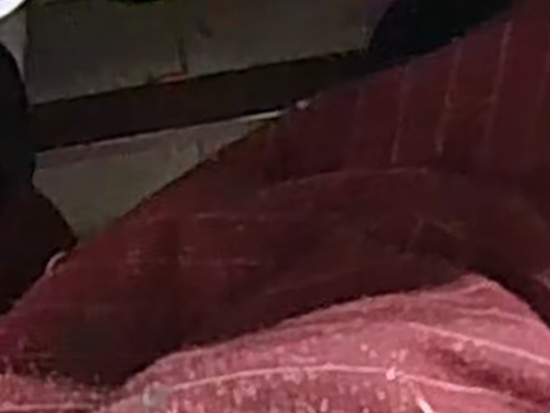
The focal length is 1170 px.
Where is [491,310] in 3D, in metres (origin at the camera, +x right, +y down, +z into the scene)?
(0.050, 0.024, 0.282)

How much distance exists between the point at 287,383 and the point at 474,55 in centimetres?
13.1

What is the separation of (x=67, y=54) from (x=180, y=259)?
1.886 feet

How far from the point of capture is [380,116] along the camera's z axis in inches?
13.96

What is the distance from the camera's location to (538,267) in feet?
0.985

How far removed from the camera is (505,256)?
11.89 inches

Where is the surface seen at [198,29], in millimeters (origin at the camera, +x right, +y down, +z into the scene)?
(-57, -133, 873)

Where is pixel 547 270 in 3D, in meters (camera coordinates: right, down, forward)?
(0.067, 0.016, 0.299)

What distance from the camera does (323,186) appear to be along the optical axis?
0.331 m

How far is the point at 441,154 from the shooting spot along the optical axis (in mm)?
351

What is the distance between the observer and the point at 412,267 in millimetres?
299

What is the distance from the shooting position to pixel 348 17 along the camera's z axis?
2.913 feet

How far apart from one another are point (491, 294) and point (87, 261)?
10.3 centimetres

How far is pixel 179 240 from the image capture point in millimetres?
318

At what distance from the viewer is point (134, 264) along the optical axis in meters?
0.311
